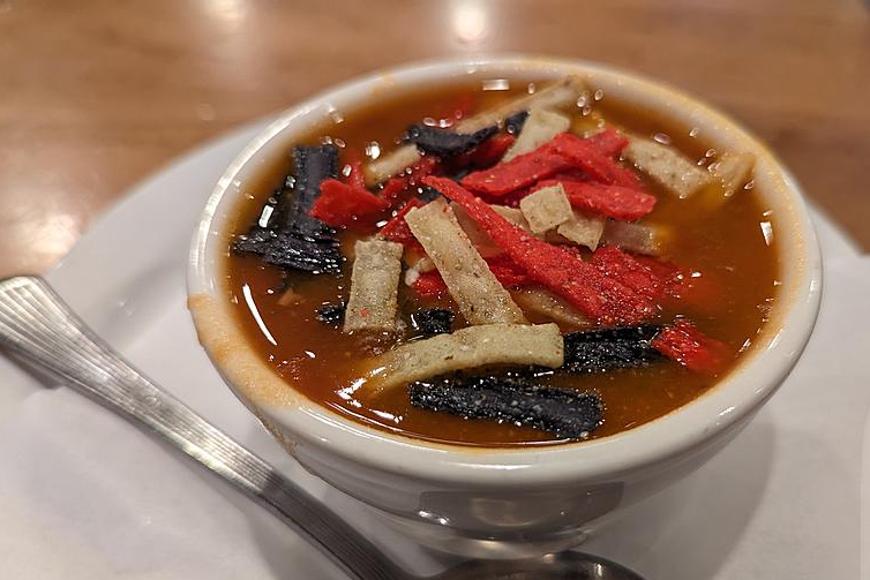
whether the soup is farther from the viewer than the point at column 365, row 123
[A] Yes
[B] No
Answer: B
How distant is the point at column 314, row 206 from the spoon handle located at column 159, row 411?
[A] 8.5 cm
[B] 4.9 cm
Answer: B
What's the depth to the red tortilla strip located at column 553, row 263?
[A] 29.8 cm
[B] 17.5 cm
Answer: B
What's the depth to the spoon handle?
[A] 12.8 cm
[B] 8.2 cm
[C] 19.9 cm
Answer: C
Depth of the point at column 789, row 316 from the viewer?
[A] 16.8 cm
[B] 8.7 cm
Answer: A
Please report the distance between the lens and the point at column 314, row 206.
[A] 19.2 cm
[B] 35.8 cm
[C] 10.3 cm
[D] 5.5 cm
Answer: A
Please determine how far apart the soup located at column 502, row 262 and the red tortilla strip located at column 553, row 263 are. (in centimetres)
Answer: 0.9 cm.
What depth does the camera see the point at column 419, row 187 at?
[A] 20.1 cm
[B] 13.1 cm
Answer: A
